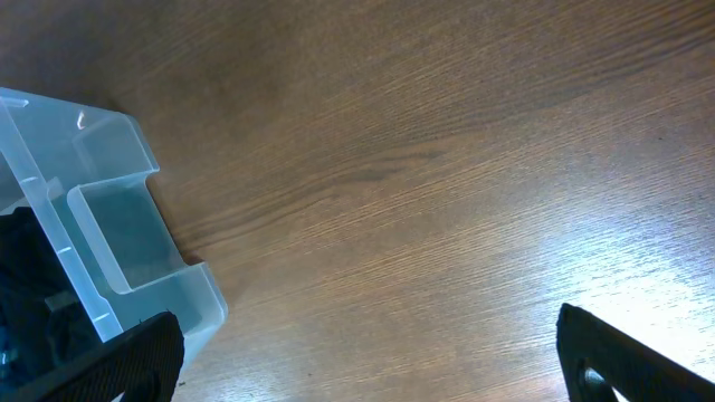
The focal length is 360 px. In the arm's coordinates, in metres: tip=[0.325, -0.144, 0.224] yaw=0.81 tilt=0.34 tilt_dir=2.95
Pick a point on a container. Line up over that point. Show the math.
Container: pixel (78, 163)
Where the gripper would land: (405, 202)
Gap right in the image ≈ -0.283 m
Gap up in the image ≈ 0.032 m
Image right, in the arm's axes = (cos(yaw), sin(yaw)) = (cos(0.81), sin(0.81)) = (0.689, 0.724)
Image up, in the arm's axes = (-sin(yaw), cos(yaw)) = (-0.724, 0.689)
Move = gap right × image right + gap up × image up = -0.283 × (0.689, 0.724) + 0.032 × (-0.724, 0.689) = (-0.218, -0.183) m
New position = tip + move = (0.325, -0.144) + (-0.218, -0.183) = (0.107, -0.327) m
Distance to move = √((-0.218)² + (-0.183)²) = 0.285 m
Lined up already (within 0.02 m)? 0.285 ≥ 0.02, so no
